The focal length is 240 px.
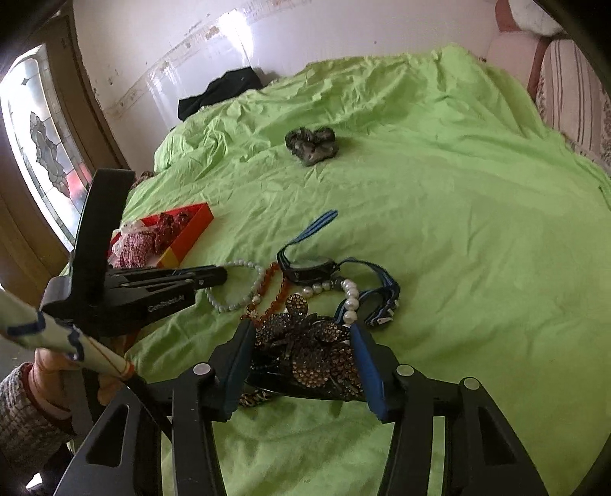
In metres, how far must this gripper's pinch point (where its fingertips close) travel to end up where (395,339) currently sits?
0.063

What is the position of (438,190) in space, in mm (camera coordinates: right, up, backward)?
(164, 87, -236)

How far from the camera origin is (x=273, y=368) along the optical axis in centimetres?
10.8

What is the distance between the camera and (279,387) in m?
0.110

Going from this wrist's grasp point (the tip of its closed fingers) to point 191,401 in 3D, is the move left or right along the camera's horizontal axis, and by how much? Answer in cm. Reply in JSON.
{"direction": "left", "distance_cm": 3.4}

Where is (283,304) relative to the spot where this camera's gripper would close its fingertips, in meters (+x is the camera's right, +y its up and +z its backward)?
(-0.016, 0.002, -0.067)

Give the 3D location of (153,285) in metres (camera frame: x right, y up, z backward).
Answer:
(-0.105, -0.015, -0.144)

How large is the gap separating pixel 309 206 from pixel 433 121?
0.974 ft

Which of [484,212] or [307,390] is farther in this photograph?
[484,212]

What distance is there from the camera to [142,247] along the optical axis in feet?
0.979

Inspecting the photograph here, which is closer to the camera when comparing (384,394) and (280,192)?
(384,394)

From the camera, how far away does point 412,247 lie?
193 mm

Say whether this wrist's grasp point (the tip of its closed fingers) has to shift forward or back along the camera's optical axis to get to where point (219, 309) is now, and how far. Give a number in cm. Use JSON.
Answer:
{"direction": "forward", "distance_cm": 8.0}

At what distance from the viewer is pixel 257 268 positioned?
0.761ft

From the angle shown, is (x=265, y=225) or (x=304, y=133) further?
(x=304, y=133)

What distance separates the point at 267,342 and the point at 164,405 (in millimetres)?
62

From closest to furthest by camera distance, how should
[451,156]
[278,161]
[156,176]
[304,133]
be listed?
[451,156] < [304,133] < [278,161] < [156,176]

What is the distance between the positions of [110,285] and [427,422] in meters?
0.182

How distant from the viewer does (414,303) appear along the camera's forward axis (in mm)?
153

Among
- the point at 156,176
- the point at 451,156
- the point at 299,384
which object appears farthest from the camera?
the point at 156,176

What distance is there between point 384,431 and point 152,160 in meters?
1.484

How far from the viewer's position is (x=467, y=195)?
0.694 ft

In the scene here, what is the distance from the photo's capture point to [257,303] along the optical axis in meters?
0.205

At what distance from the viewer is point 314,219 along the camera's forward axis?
26.5cm

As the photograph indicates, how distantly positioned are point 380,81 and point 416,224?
0.385 m

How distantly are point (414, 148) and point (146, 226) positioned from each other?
53.6 centimetres

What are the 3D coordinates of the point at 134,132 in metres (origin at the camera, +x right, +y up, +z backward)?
(-0.949, 0.751, -0.930)
